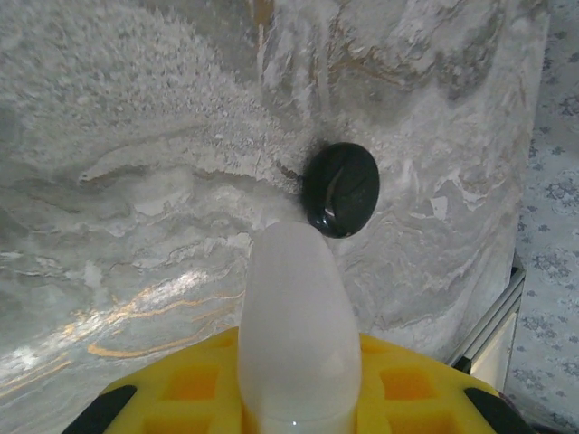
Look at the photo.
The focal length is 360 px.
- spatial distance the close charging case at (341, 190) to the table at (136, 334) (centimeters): 11
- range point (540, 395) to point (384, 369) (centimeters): 71
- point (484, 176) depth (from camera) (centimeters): 36
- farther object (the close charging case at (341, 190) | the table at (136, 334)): close charging case
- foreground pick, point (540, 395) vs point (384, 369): point (384, 369)
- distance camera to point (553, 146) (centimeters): 47
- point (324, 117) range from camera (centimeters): 18
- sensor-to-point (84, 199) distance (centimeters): 12
